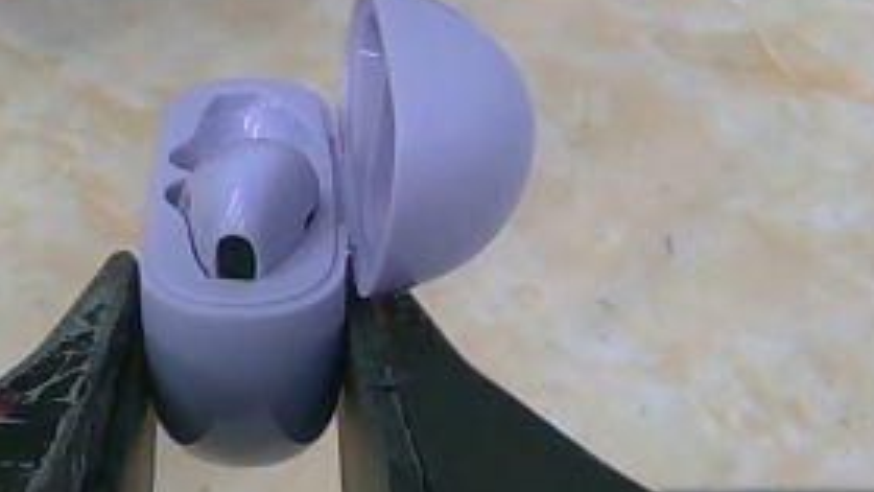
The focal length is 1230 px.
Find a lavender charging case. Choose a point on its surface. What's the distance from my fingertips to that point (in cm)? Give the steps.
Where the fingertips would meet: at (263, 280), depth: about 14.9 cm
Lavender charging case: at (283, 205), depth: about 12.1 cm
Ahead = object depth - fingertip depth = 12.1 - 14.9 = -2.8 cm
Right of the fingertips: about 0.3 cm
Down from the fingertips: about -1.1 cm
Total distance = sqrt(ahead^2 + right^2 + down^2) = sqrt((-2.8)^2 + 0.3^2 + (-1.1)^2) = 3.0 cm
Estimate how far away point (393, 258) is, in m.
0.116
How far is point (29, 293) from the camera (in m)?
0.342
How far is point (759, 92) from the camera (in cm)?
40.5
